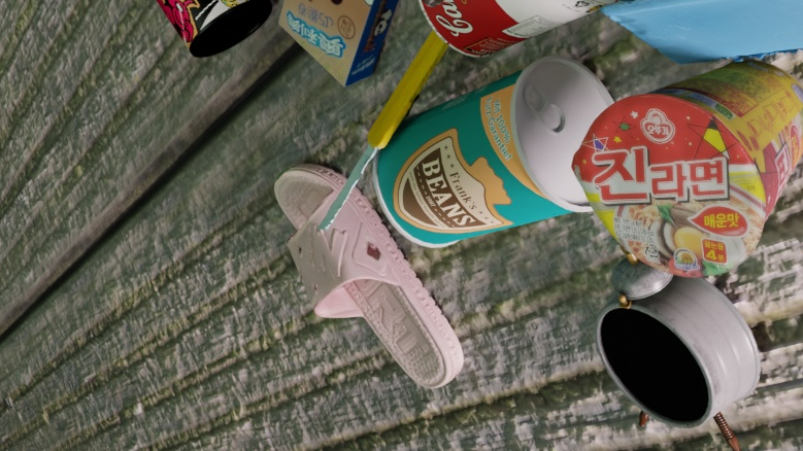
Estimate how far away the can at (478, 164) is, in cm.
63.8
